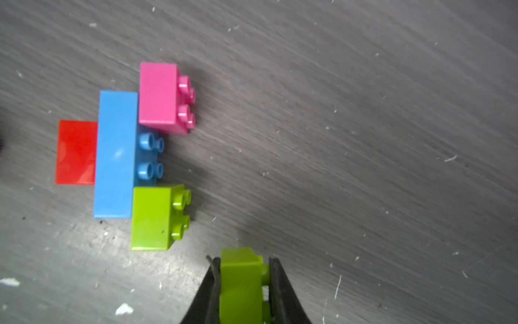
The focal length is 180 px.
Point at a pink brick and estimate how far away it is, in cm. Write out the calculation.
Location: (166, 97)
Edges: (139, 97), (195, 99)
Size in pixels = sqrt((195 - 139)^2 + (99 - 97)^2) = 56 px
True size: about 3.3 cm
Depth = focal length * true size / size in pixels = 180 * 3.3 / 56 = 10.6 cm
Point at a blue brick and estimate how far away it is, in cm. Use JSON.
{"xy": [130, 145], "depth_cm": 9.4}
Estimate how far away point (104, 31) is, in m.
0.127
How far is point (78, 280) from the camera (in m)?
0.119
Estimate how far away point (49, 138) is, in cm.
12.1
